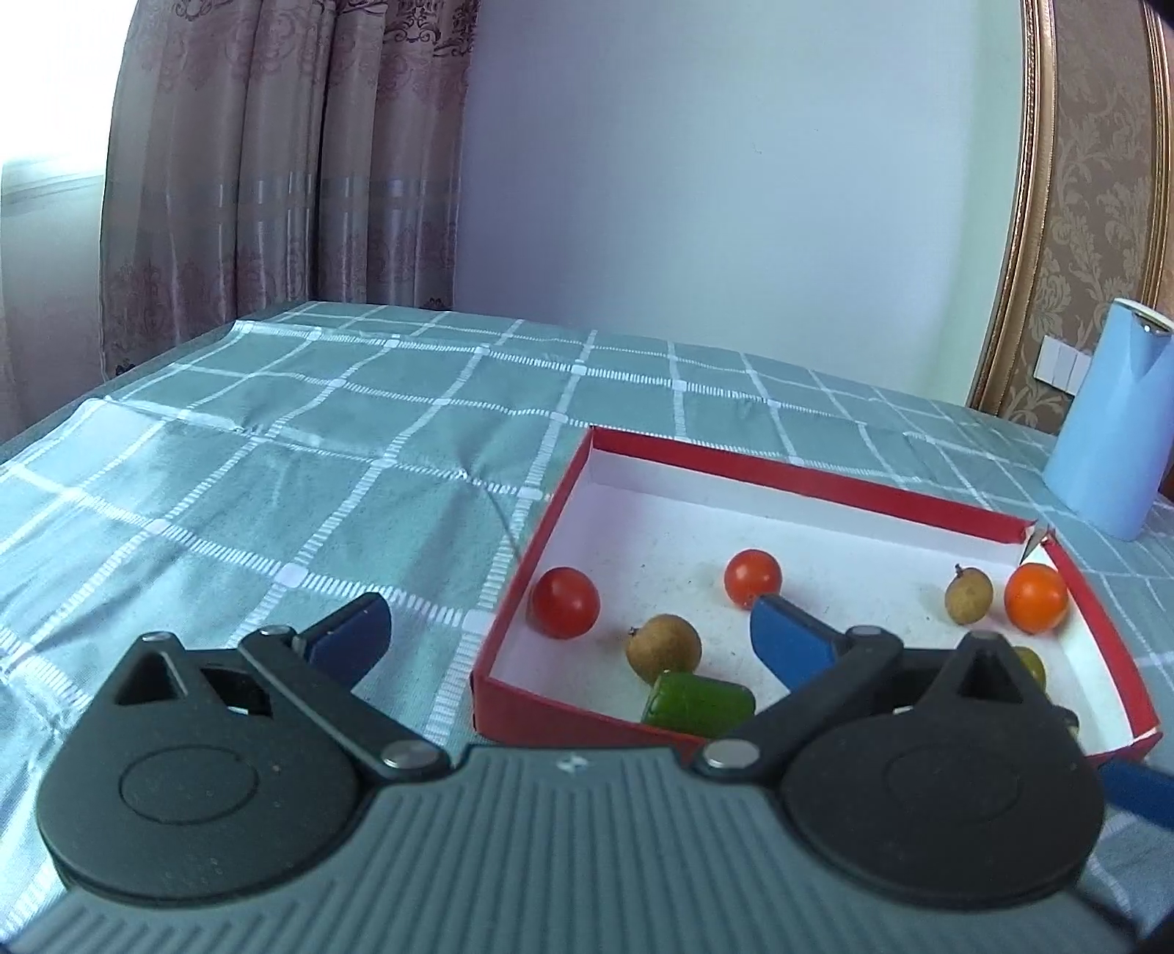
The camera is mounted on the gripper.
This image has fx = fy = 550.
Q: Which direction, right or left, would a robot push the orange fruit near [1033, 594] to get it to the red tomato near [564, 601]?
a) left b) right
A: a
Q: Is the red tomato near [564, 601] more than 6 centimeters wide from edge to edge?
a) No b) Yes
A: a
